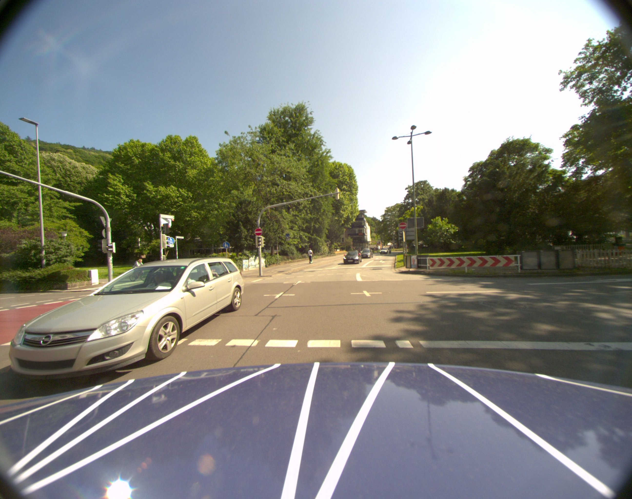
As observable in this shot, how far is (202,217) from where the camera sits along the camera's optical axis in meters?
55.9

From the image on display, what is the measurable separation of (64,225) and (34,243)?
38.3 ft

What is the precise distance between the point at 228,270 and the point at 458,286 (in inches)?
333

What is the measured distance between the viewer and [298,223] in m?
32.8

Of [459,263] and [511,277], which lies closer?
[511,277]

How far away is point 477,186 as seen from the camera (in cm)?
2178

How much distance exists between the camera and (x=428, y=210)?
4296 centimetres

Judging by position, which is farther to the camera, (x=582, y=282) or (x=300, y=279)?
(x=300, y=279)

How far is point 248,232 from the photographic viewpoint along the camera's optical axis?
23.3m

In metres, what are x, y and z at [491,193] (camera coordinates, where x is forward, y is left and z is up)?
(20.60, -16.14, 5.39)

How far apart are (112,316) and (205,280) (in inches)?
69.4

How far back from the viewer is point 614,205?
58.1 ft

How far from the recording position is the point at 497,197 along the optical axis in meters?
21.2

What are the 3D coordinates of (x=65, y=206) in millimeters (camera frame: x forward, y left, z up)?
(26804, 30390, 5482)

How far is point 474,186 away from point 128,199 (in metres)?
66.0

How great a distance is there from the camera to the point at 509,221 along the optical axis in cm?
1991

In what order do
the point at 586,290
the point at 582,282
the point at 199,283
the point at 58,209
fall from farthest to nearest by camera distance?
1. the point at 58,209
2. the point at 582,282
3. the point at 586,290
4. the point at 199,283

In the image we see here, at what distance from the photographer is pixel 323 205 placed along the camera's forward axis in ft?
118

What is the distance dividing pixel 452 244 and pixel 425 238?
201 inches

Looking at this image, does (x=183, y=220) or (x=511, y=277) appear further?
(x=183, y=220)

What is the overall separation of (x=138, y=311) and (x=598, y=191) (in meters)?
32.6

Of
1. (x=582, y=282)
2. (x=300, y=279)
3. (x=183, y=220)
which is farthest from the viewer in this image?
(x=183, y=220)

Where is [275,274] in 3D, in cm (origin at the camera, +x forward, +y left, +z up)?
(1847, 351, -187)
